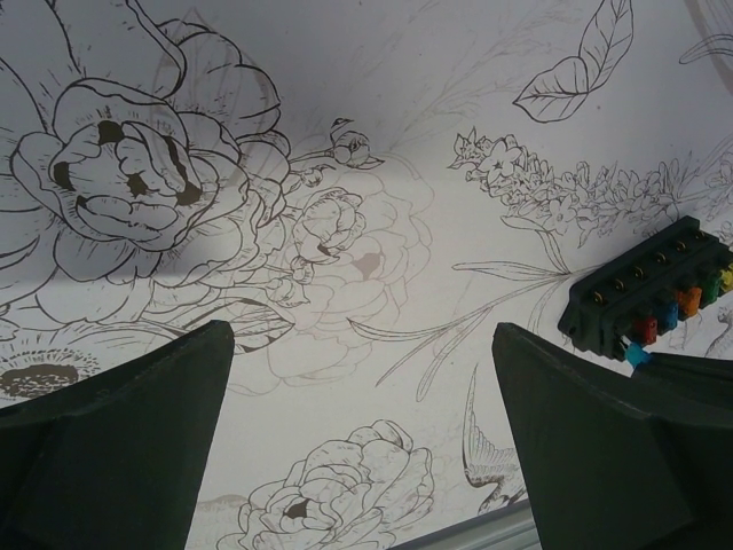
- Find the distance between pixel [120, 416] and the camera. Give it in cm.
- Around 8.3 cm.
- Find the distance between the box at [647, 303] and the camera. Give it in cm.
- Around 24.7 cm.
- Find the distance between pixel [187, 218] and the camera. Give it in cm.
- Around 15.4 cm.
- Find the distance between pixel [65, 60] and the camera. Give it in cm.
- Around 12.1 cm.
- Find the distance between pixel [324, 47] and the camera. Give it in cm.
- Around 14.6 cm.
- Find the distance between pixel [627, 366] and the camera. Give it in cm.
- Around 33.1 cm.
